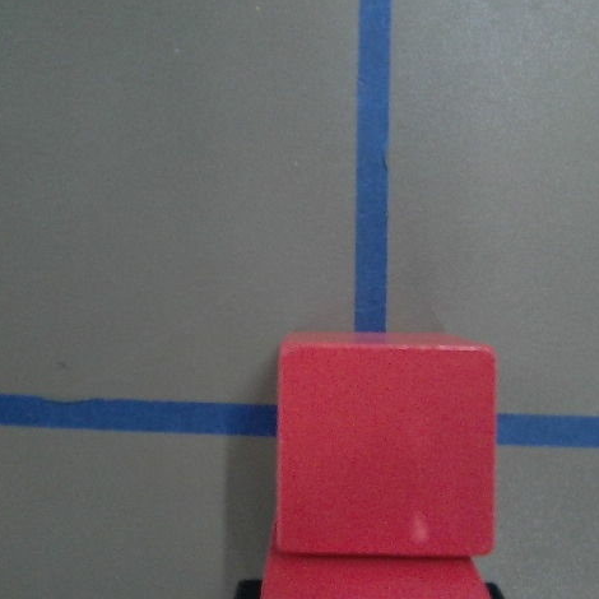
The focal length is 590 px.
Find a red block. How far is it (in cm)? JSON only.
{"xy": [368, 577], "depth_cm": 13.9}
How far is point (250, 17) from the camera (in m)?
0.19
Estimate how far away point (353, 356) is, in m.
0.14
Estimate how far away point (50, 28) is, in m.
0.19
